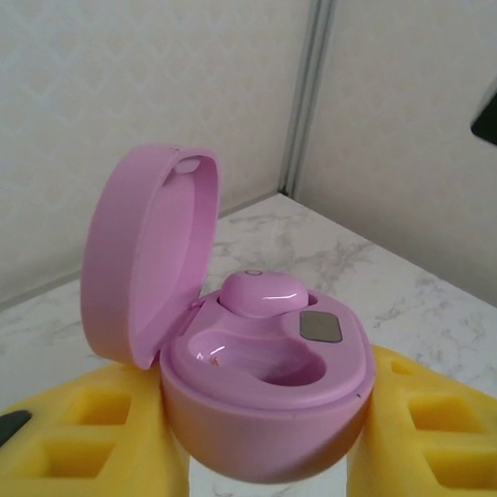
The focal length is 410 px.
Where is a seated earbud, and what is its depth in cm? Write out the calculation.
Location: (262, 294)
Opposite edges: (220, 294), (308, 294)
Apparent size = 308 - 220 = 88 px
Real size ≈ 2.1 cm
Distance from the camera = focal length × real size / apparent size = 410 × 2.1 / 88 = 9.8 cm
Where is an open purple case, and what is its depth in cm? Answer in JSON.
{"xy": [266, 393], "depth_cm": 6.6}
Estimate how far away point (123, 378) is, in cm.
7.6
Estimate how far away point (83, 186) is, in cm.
54.4
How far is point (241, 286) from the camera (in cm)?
9.5
